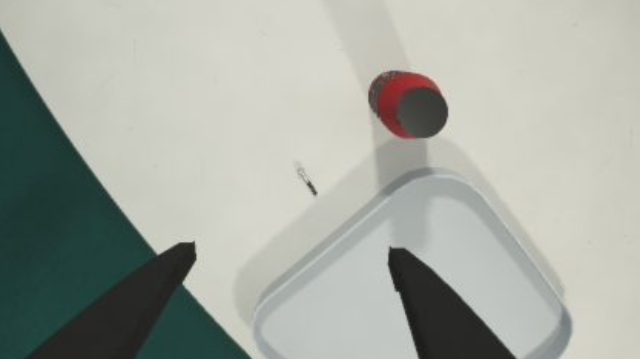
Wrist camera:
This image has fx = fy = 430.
Of the two, the bottle at [412, 105] and the tray at [362, 315], the one nearest the camera is the bottle.
Going straight from the bottle at [412, 105] to the bolt at [306, 180] covers 15.2 centimetres.
In camera coordinates, the spot at [260, 260] has a depth of 40.0 centimetres.
